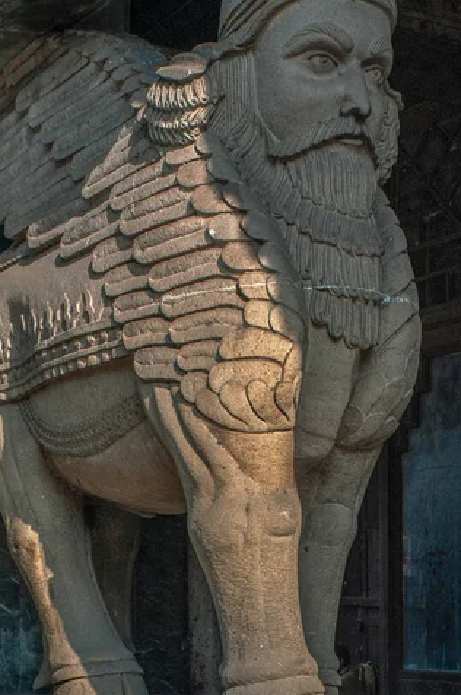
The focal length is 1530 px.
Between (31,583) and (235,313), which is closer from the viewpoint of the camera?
(235,313)

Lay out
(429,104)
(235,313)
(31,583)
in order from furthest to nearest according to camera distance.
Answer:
(429,104) → (31,583) → (235,313)

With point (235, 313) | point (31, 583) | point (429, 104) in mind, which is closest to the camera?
point (235, 313)

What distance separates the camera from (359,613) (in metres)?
7.98

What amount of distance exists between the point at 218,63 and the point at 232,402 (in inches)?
39.2

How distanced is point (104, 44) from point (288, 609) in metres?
1.94

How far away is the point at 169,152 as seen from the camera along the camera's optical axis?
13.8 feet

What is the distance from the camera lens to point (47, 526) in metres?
4.71

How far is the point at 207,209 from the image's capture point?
403 centimetres

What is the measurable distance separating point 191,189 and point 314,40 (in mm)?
518

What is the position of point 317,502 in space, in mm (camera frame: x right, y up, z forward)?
(242, -433, 4265)

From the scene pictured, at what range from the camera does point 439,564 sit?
7.54 metres

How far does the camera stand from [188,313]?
400 centimetres

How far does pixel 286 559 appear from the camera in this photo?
12.8 feet

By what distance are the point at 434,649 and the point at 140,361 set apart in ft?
13.0

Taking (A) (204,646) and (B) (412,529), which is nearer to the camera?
(A) (204,646)

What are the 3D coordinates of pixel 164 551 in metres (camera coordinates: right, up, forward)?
(-0.23, -0.71, 5.38)

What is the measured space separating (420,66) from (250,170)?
2.11 m

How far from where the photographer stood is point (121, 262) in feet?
14.0

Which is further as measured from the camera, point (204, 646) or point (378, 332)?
point (204, 646)

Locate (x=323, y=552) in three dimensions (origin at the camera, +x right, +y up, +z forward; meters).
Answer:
(0.26, -0.57, 4.26)

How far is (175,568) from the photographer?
5390mm

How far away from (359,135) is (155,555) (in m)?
1.88
